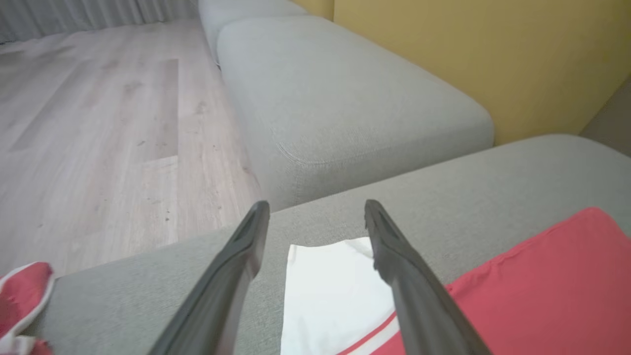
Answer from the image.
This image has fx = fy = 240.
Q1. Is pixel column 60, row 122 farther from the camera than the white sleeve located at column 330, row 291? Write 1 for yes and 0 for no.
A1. 1

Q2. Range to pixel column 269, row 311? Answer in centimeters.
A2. 22.1

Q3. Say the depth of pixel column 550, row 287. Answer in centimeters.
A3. 23.0

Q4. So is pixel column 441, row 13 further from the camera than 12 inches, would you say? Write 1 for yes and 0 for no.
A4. 1

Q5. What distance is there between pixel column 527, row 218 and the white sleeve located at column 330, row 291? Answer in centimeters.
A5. 27.0

